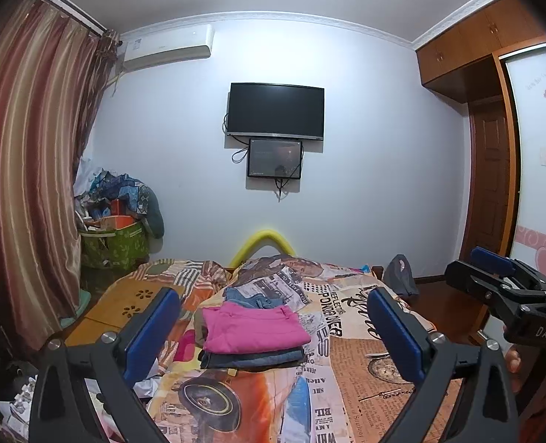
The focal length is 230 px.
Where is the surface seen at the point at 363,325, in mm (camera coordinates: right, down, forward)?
(275, 316, 600)

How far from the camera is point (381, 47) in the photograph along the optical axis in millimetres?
1533

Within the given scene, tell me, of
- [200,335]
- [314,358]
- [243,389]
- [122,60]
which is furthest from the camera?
[122,60]

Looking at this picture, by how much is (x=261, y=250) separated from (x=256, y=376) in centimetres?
141.2

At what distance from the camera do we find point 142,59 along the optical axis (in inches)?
54.95

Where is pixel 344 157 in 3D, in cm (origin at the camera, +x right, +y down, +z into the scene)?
(58.2, -52.9, 174.2)

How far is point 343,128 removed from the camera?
1.70 m

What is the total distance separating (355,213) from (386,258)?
567 millimetres

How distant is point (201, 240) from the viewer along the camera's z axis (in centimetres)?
181.8

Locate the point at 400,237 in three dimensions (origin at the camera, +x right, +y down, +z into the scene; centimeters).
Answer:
(120.2, 14.8, 189.8)

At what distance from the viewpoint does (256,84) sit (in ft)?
5.04

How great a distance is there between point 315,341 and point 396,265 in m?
1.56

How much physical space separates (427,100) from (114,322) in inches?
111.91

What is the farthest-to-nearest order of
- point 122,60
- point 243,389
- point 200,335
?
point 122,60, point 200,335, point 243,389

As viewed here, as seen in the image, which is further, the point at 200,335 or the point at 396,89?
the point at 396,89

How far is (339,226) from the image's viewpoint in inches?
72.82

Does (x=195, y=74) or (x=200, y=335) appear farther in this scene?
(x=195, y=74)

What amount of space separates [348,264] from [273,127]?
132.0cm

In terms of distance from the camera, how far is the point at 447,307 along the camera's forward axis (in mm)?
1497

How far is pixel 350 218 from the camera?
6.042ft

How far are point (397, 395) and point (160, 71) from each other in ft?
8.07

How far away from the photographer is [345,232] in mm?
1863
